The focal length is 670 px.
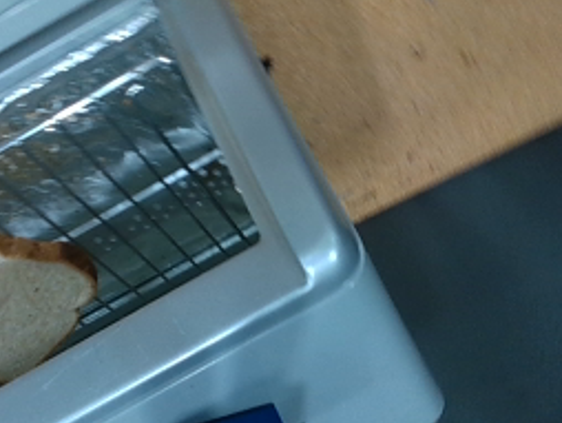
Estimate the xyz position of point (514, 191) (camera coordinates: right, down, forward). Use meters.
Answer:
(0.208, -0.018, 0.611)

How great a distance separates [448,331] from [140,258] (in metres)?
0.269

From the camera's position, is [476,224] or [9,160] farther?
[476,224]

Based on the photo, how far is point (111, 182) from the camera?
0.392 metres

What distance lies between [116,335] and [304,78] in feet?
0.960

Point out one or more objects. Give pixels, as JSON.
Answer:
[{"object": "wire rack", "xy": [136, 169]}]

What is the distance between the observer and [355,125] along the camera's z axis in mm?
536

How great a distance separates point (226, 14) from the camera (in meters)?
0.271

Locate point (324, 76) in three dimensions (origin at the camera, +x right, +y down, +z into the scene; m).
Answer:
(0.031, -0.097, 0.490)

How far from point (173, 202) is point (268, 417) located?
18.2 centimetres

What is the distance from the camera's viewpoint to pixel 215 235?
0.450 metres

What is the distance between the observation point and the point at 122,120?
1.198ft

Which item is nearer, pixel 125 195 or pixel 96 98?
pixel 96 98

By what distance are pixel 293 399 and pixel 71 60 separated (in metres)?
0.181

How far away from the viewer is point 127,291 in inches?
17.47

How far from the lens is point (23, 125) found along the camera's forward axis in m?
0.337

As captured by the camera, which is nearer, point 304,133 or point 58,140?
point 58,140

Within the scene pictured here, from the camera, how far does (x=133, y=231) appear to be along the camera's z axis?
16.63 inches
